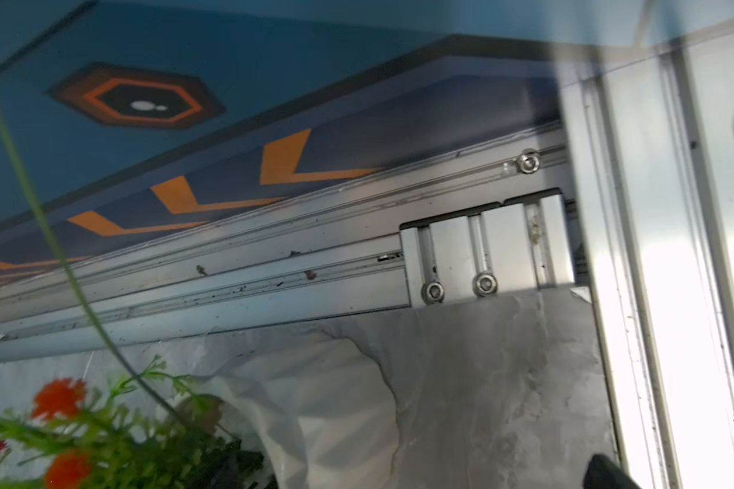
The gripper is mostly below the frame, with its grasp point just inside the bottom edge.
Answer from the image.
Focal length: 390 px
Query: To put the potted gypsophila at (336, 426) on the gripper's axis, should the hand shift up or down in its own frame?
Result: Down
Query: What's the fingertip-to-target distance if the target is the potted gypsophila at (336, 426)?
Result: About 0.080m
